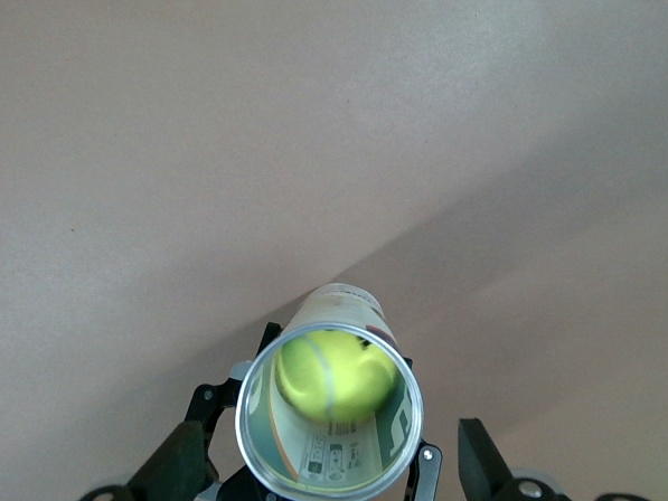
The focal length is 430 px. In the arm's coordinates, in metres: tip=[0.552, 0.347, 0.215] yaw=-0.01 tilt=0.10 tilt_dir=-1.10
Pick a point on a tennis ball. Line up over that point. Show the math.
Tennis ball: at (334, 375)
Spot straight below the gripper: (332, 373)
Gap right in the image ≈ 0.001 m
Gap up in the image ≈ -0.001 m
Image right, in the arm's axes = (cos(yaw), sin(yaw)) = (cos(-0.01), sin(-0.01)) = (1.000, -0.010)
Image up, in the arm's axes = (-sin(yaw), cos(yaw)) = (0.010, 1.000)
Move = gap right * image right + gap up * image up = 0.001 * (1.000, -0.010) + (-0.001) * (0.010, 1.000) = (0.001, -0.001) m
Target = tip + move = (0.552, 0.347) + (0.001, -0.001) = (0.553, 0.346) m
Length of the move = sqrt(0.001^2 + (-0.001)^2) = 0.001 m
Already lined up (within 0.02 m)? 0.001 < 0.02, so yes
